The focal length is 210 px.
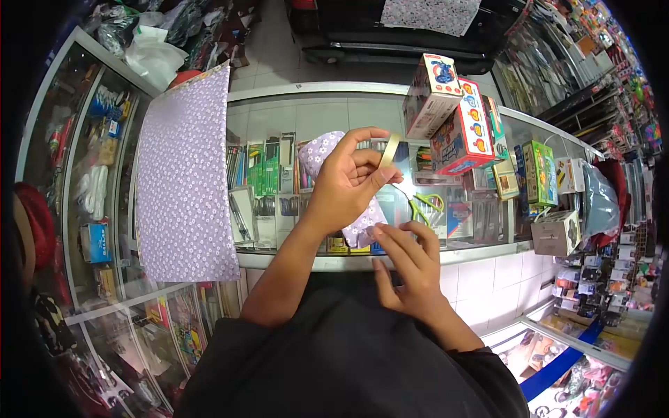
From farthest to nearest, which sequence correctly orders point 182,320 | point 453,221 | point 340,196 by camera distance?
point 182,320
point 453,221
point 340,196

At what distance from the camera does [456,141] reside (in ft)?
0.924

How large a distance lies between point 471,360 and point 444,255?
20.7cm

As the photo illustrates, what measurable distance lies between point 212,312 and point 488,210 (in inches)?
64.28

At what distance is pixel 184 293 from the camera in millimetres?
752

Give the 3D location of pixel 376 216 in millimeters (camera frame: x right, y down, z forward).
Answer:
(49, 16, 305)

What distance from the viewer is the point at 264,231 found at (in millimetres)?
556

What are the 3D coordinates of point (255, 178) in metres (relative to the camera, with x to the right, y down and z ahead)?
(-0.250, -0.077, 0.580)

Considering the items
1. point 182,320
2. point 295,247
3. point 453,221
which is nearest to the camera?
point 295,247

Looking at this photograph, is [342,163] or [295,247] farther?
[295,247]

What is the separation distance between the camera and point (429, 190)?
1.900 ft

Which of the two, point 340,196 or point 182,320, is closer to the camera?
point 340,196

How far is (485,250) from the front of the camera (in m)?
0.367

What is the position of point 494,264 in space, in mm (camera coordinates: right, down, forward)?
(1272, 496, 1402)

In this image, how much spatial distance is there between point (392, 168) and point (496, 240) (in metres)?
0.566

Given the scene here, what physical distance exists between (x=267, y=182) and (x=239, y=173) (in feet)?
0.333

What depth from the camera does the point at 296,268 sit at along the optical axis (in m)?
0.292

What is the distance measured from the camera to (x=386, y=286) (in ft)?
0.860

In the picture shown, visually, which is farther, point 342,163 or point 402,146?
point 402,146

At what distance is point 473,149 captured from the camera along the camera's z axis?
255mm

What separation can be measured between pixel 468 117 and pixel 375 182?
182mm

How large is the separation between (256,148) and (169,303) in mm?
941

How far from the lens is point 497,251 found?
0.369 m
